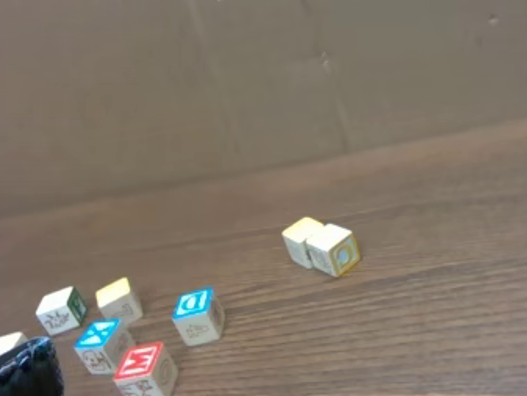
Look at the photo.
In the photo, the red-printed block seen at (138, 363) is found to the left of the gripper.
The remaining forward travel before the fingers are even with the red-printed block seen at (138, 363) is 19.9 cm.
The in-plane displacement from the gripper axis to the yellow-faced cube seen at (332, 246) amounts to 2.3 cm to the right and 14.9 cm down.
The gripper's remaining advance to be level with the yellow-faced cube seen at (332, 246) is 28.3 cm.
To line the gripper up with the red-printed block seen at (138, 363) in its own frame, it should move 11.7 cm to the left and 19.5 cm down.
